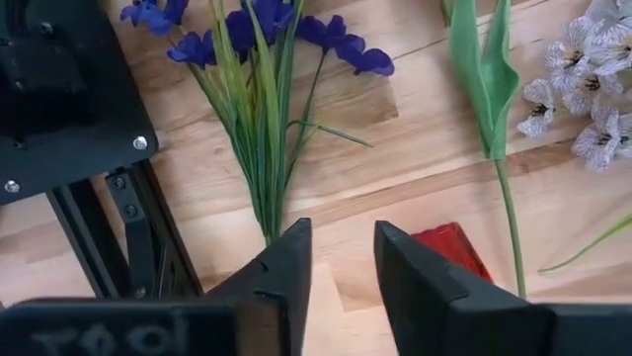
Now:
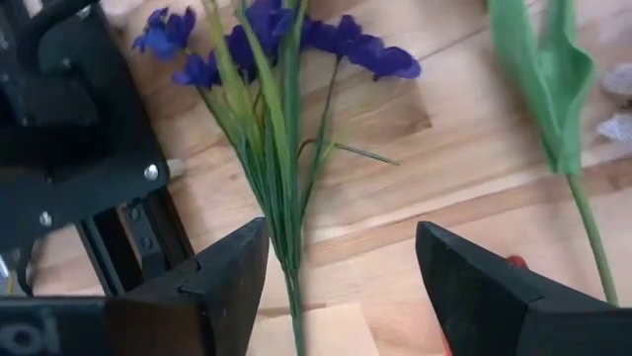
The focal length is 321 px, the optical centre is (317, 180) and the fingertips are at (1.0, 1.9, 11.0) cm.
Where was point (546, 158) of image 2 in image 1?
[482, 147]
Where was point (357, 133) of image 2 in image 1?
[337, 117]
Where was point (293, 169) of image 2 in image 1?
[282, 146]
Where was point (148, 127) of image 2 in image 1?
[137, 96]
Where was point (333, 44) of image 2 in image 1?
[322, 38]
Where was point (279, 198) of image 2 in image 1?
[267, 172]
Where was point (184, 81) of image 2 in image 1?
[180, 58]
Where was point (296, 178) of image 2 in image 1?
[284, 155]
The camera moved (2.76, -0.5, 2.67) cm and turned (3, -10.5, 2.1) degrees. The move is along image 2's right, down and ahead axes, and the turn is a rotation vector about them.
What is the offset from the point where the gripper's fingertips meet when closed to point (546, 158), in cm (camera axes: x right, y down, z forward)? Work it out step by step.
Match in image 1: (482, 147)
Lens distortion: small, but there's too little parallax to triangulate reliably
Estimated depth ≈ 16.3 cm
Right of the camera ≈ 11.8 cm
Down from the camera ≈ -1.1 cm
From the fingertips = (right, down, depth) - fingertips = (11.8, -1.1, 16.3) - (1.0, 1.9, 11.0) = (10.8, -3.0, 5.3) cm
Between the fingers? no
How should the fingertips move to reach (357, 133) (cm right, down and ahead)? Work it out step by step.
Match in image 1: (337, 117)
Lens distortion: small
Corrected for the turn = (337, 117) rotated by (-3, 10.5, -2.1) degrees = (395, 131)
Disparity in x = 395 - 357 = 38 px
Pixels from centre = 395 - 317 = 78 px
Depth = (focal length × move right - pixels from centre × move ahead) / disparity = (321 × 2.76 - 78 × 2.67) / 38 = (885.96 - 208.26) / 38 = 677.7 / 38 = 17.8 cm
Right of the camera = (x - centre x) × depth / focal length = (357 - 317) × 17.8 / 321 = 2.2 cm
Down from the camera = (y - centre y) × depth / focal length = (133 - 180) × 17.8 / 321 = -2.6 cm
From the fingertips = (right, down, depth) - fingertips = (2.2, -2.6, 17.8) - (1.0, 1.9, 11.0) = (1.2, -4.5, 6.8) cm
Between the fingers? no
